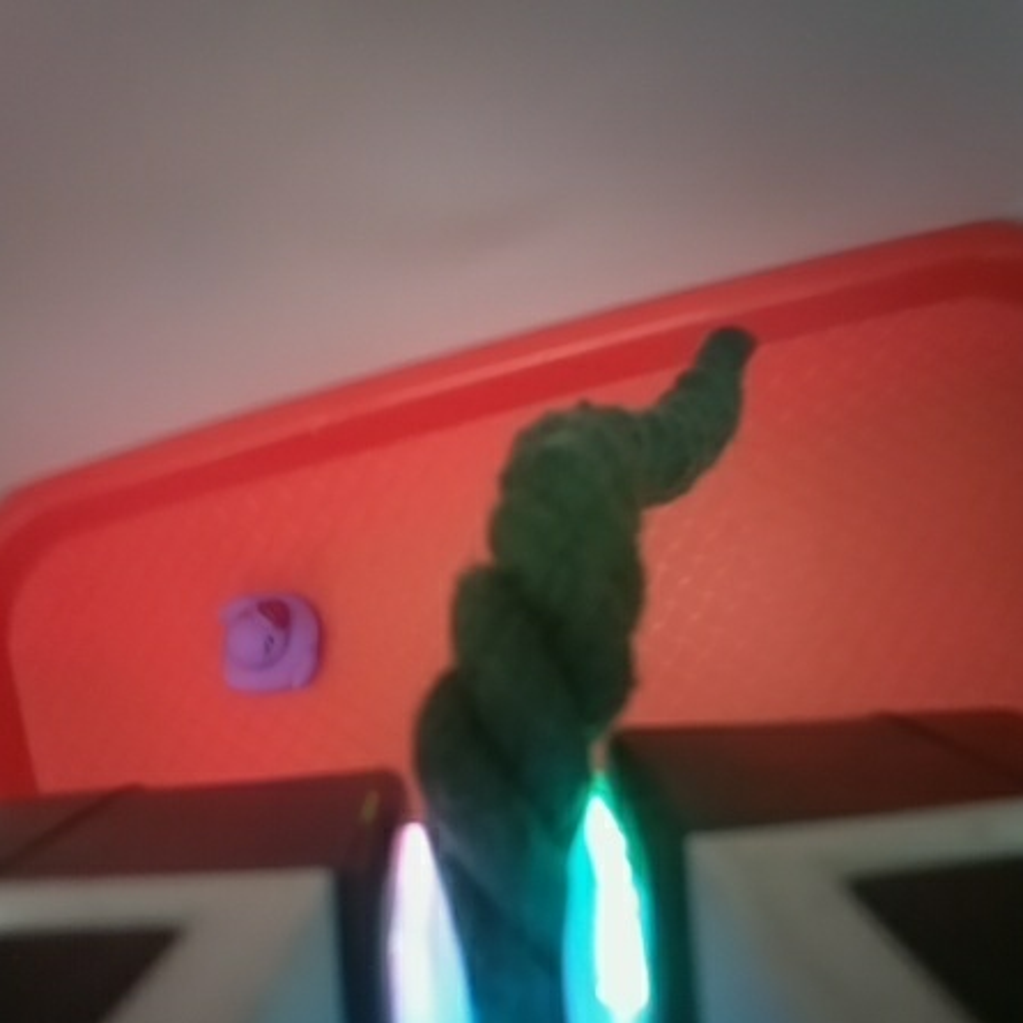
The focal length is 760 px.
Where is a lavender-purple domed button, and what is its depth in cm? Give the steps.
Position in the image: (270, 631)
Endpoints: (272, 594), (272, 690)
Span in the image = 690 − 594 = 96 px
True span ≈ 2.9 cm
Depth = focal length × true span / span in the image = 760 × 2.9 / 96 = 23.0 cm
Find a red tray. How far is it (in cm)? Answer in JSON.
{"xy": [950, 516], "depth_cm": 22.2}
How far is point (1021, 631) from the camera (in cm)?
22.0
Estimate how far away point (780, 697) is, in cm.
22.5
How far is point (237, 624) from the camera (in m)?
0.23
